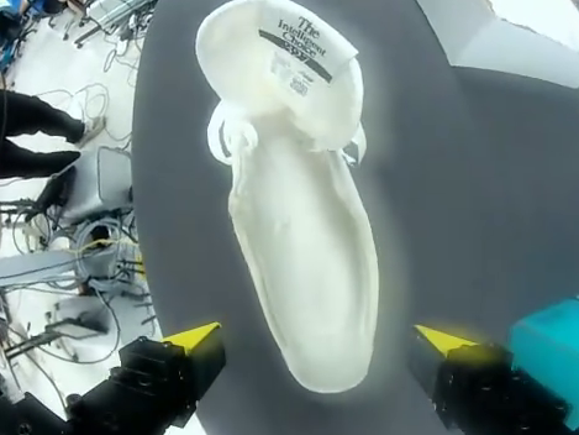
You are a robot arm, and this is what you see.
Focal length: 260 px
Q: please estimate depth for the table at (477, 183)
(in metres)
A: Roughly 0.213 metres
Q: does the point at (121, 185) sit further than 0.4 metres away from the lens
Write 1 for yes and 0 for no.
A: 1
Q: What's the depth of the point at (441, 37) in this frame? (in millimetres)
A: Roughly 209 millimetres
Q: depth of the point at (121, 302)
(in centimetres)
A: Roughly 79.4 centimetres
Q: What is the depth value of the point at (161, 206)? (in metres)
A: Roughly 0.250 metres
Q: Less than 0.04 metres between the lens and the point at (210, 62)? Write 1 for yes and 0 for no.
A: 0
